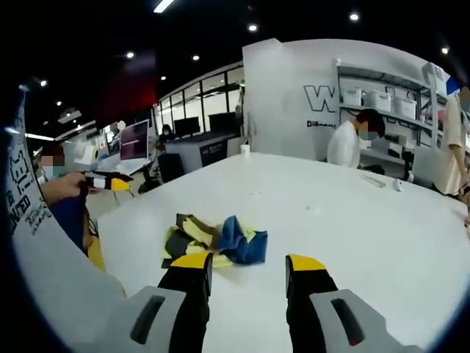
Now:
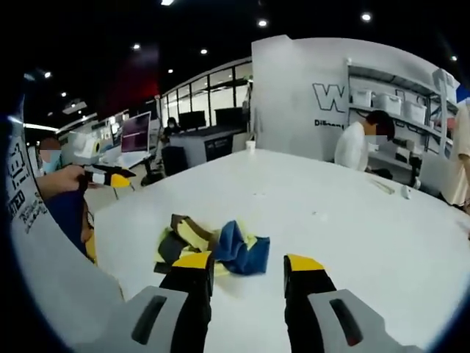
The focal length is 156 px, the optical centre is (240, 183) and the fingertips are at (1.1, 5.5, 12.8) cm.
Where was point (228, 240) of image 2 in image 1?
[230, 232]
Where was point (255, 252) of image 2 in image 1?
[255, 244]
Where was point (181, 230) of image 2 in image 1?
[186, 227]
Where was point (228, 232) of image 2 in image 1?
[230, 226]
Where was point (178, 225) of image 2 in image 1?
[183, 223]
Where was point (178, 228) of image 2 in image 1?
[183, 225]
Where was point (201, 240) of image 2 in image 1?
[205, 234]
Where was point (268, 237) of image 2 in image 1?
[265, 231]
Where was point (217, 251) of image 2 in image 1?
[220, 241]
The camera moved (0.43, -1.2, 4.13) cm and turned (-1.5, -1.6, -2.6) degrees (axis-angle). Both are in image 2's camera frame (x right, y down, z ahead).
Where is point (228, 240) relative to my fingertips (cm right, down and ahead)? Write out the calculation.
Match in image 1: (230, 232)
Lens distortion: too large to triangulate
Estimated depth ≈ 26.2 cm
Right of the camera ≈ -2.1 cm
Down from the camera ≈ 10.0 cm
From the fingertips = (right, down, depth) - fingertips = (-2.1, 10.0, 26.2) - (1.1, 5.5, 12.8) = (-3.2, 4.5, 13.4) cm
Is that point where the fingertips would close? no
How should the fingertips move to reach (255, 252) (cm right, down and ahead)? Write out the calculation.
Match in image 1: (255, 244)
Lens distortion: too large to triangulate
Estimated depth ≈ 32.1 cm
Right of the camera ≈ 3.4 cm
Down from the camera ≈ 15.3 cm
From the fingertips = (right, down, depth) - fingertips = (3.4, 15.3, 32.1) - (1.1, 5.5, 12.8) = (2.3, 9.8, 19.3) cm
Is that point where the fingertips would close? no
